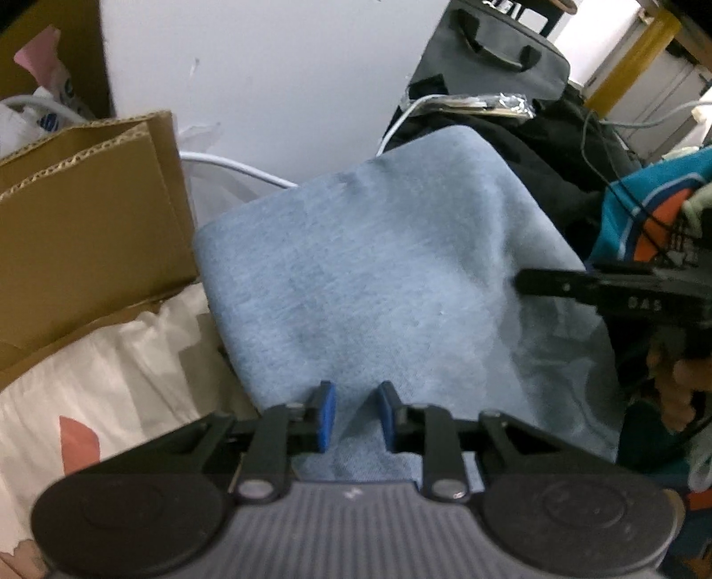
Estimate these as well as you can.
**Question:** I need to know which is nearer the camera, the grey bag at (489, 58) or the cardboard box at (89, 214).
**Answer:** Of the grey bag at (489, 58) and the cardboard box at (89, 214), the camera is closer to the cardboard box.

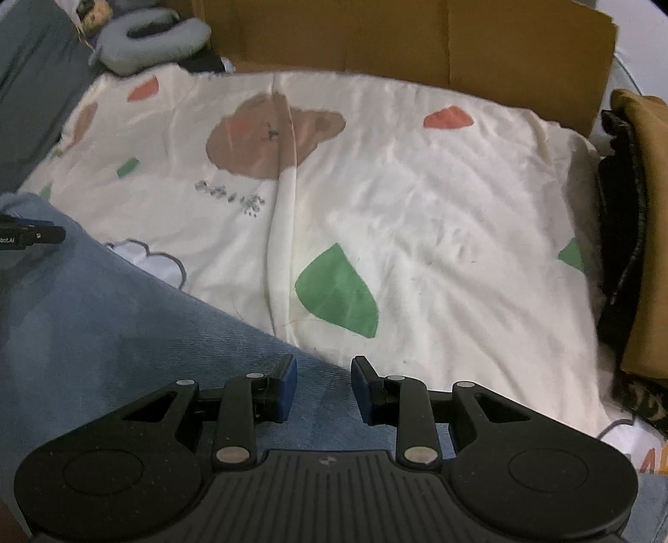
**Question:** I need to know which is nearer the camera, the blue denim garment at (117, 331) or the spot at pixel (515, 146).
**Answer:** Of the blue denim garment at (117, 331) and the spot at pixel (515, 146), the camera is closer to the blue denim garment at (117, 331).

